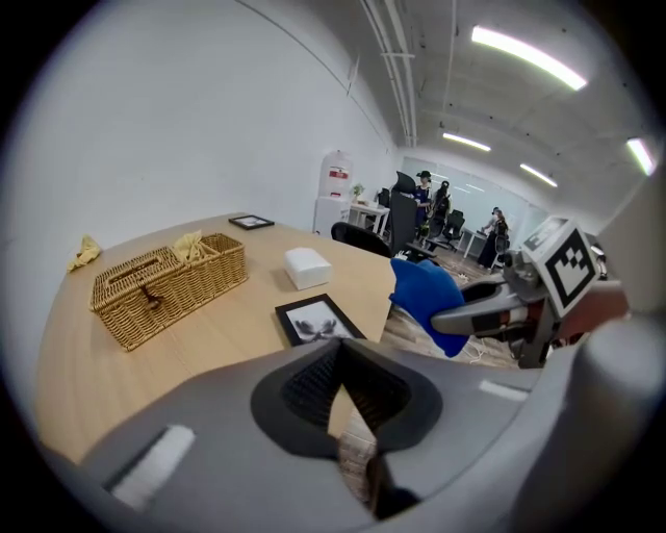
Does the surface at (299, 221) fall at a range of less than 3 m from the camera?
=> yes
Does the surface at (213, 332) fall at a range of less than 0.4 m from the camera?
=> yes
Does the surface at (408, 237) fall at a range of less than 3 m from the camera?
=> yes
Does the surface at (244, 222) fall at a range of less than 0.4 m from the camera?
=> no
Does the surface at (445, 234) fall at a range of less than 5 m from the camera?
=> yes
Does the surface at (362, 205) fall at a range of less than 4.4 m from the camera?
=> yes
